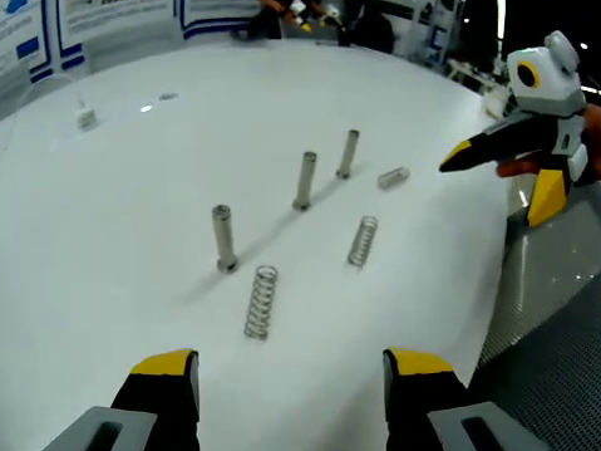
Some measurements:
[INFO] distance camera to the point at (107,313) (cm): 15.1
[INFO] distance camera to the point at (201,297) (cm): 17.8
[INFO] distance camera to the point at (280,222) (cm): 24.0
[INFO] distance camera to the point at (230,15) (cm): 183.7
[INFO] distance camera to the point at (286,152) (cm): 32.3
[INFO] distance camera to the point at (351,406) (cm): 13.9
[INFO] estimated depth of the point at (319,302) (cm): 19.0
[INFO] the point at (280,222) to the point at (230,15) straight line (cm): 258.7
